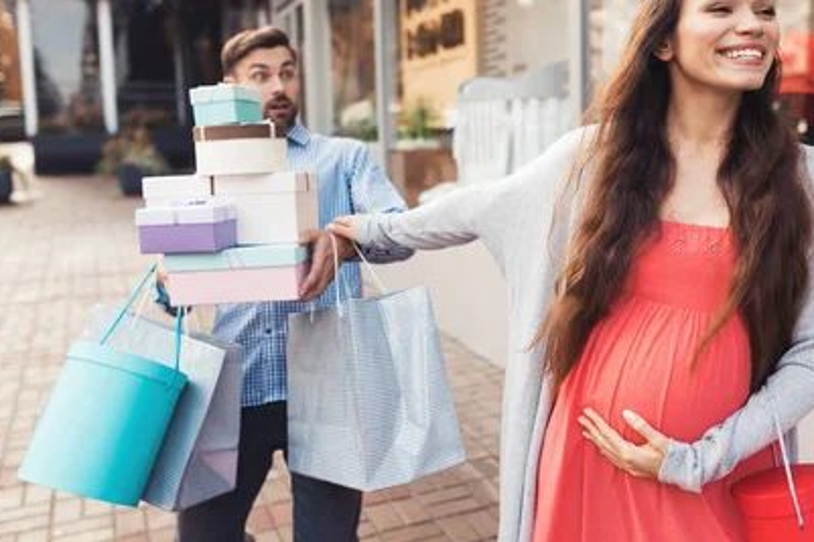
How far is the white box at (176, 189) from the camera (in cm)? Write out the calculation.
Edge pixels: (142, 191), (211, 187)
Real span ≈ 14.6 cm
Apparent span = √((211 − 142)² + (191 − 187)²) = 69 px
Focal length ≈ 870 px
Depth = focal length × real span ÷ apparent span = 870 × 14.6 ÷ 69 = 184.1 cm
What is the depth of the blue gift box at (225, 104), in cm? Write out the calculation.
Edge pixels: (191, 105), (262, 101)
Real span ≈ 15.2 cm
Apparent span = √((262 − 191)² + (105 − 101)²) = 71 px
Depth = focal length × real span ÷ apparent span = 870 × 15.2 ÷ 71 = 186.3 cm
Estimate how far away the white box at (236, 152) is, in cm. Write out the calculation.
Edge pixels: (195, 153), (287, 146)
Real span ≈ 19.3 cm
Apparent span = √((287 − 195)² + (153 − 146)²) = 92 px
Depth = focal length × real span ÷ apparent span = 870 × 19.3 ÷ 92 = 182.5 cm
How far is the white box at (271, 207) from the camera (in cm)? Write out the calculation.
Edge pixels: (212, 194), (317, 194)
Real span ≈ 22.4 cm
Apparent span = 317 − 212 = 105 px
Depth = focal length × real span ÷ apparent span = 870 × 22.4 ÷ 105 = 185.6 cm
